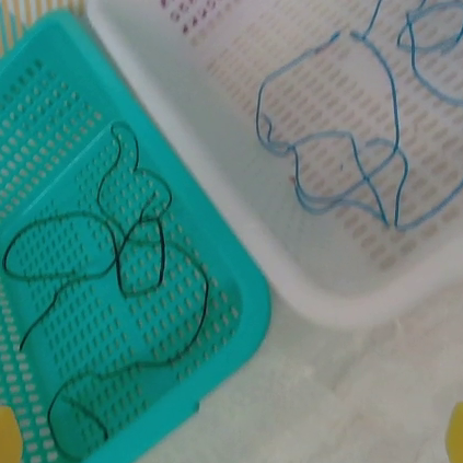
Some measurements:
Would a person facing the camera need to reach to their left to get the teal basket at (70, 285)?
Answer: no
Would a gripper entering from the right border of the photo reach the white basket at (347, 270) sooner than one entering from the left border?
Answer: yes
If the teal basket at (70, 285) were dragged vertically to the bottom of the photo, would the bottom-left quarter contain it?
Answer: yes
